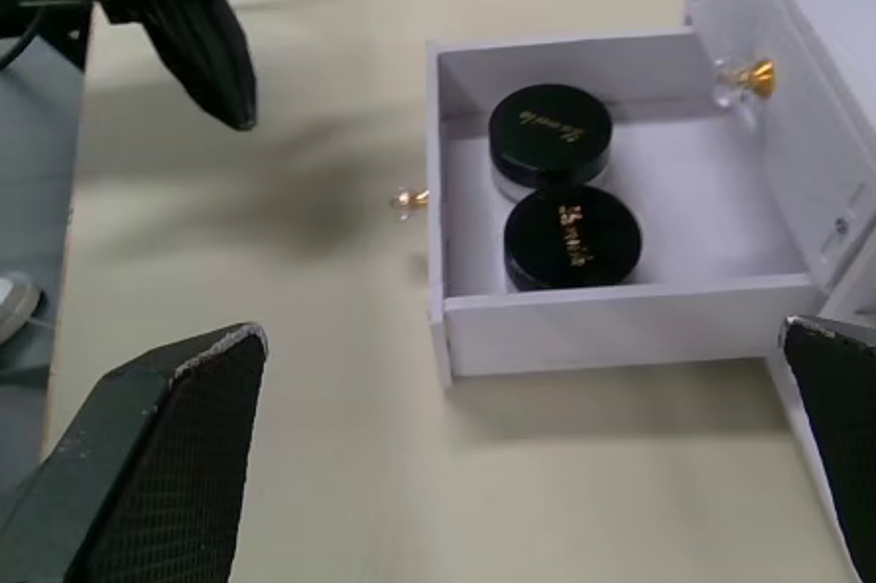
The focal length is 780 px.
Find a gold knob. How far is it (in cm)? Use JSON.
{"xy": [406, 201], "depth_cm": 34.5}
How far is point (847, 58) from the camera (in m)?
0.233
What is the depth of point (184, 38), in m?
0.303
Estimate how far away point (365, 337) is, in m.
0.319
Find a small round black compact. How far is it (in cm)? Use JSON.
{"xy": [571, 237], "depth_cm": 29.3}
